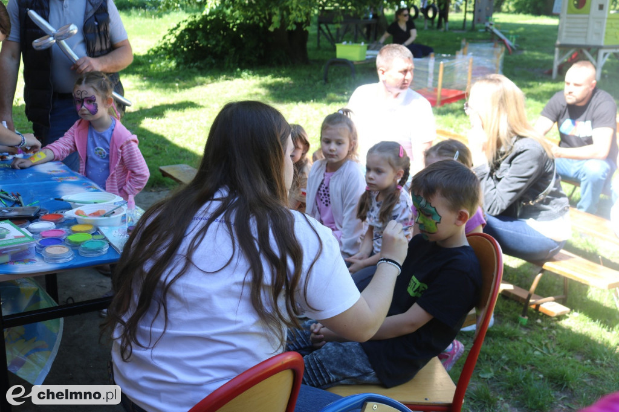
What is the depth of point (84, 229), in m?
2.199
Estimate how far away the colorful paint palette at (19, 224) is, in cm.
223.4
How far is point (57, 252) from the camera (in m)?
1.946
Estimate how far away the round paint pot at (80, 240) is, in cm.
206.8
